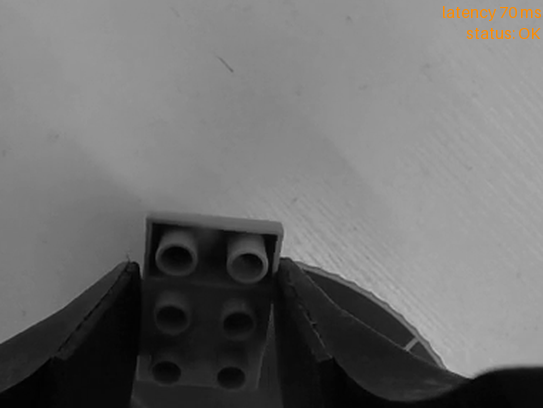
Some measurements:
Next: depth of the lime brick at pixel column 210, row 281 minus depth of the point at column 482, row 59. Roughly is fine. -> -16 cm
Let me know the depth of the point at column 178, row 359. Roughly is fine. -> 13 cm
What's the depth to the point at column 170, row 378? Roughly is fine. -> 14 cm
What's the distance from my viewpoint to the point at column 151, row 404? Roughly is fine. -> 16 cm
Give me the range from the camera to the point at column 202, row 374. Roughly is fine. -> 14 cm
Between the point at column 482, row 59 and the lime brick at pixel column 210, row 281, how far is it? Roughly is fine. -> 22 cm
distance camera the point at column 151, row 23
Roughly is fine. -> 26 cm
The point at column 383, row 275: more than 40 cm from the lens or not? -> no
